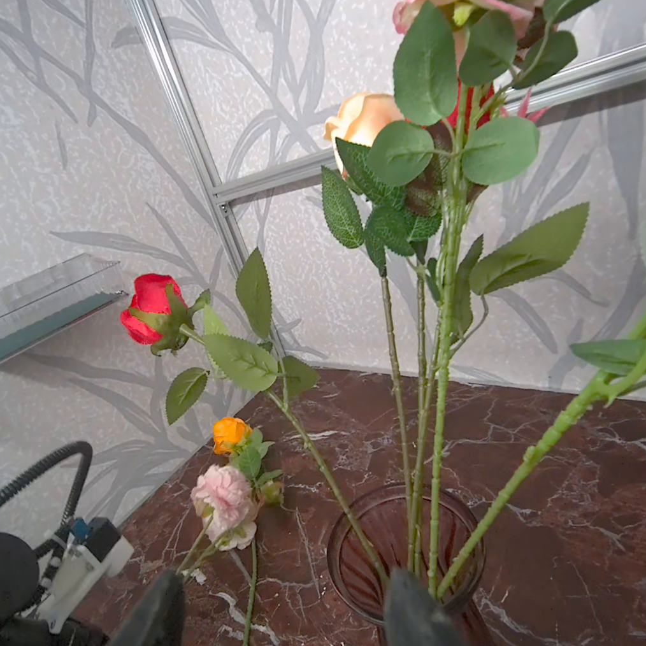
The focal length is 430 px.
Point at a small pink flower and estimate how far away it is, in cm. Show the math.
Pixel: (225, 506)
Edges: (209, 468), (246, 546)
Span in pixels = sqrt((246 - 209)^2 + (546 - 468)^2) = 86 px
Real span ≈ 11.0 cm
Distance = focal length * real span / span in pixels = 430 * 11.0 / 86 = 55.0 cm
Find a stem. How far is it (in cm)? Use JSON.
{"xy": [255, 538], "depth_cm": 59.4}
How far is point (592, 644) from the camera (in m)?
0.37
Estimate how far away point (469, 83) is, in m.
0.22
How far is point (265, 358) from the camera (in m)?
0.31
